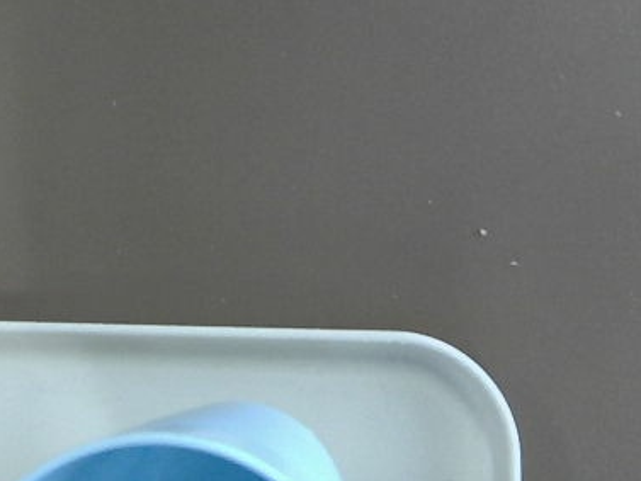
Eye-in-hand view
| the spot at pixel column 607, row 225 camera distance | 24.1 cm |
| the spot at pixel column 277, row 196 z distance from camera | 25.2 cm |
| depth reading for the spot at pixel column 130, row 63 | 25.8 cm |
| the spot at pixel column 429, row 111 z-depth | 24.7 cm |
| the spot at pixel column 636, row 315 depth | 24.0 cm |
